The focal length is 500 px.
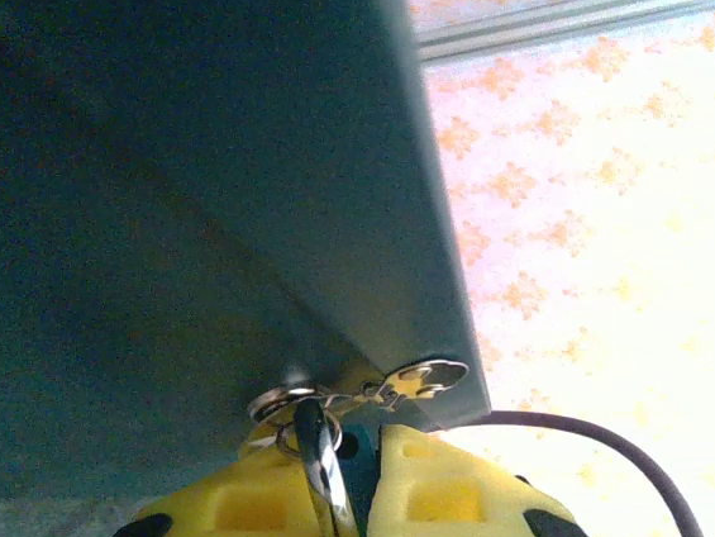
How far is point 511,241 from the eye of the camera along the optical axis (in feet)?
2.068

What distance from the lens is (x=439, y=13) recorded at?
24.51 inches

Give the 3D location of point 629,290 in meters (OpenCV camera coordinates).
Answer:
(0.319, 0.026, 0.590)

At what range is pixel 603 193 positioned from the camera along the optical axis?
0.609 m

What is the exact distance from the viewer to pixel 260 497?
7.3 centimetres

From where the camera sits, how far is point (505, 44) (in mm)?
646

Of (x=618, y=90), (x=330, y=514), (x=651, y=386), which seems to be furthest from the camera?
(x=618, y=90)

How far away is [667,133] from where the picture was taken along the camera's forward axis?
59.7 cm

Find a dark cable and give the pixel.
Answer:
(635, 455)

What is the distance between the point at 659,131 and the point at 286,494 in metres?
0.673

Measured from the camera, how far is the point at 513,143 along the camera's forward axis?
643mm

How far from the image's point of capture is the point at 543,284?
0.615 m

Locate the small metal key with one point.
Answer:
[423,375]

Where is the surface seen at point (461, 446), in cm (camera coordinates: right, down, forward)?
(12.9, 22.1, 62.0)

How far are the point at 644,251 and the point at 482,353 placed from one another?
22.4 centimetres

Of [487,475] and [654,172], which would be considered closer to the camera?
[487,475]

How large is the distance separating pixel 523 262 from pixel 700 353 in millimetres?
215

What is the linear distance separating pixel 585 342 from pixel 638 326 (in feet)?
0.200

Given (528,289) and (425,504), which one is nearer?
(425,504)
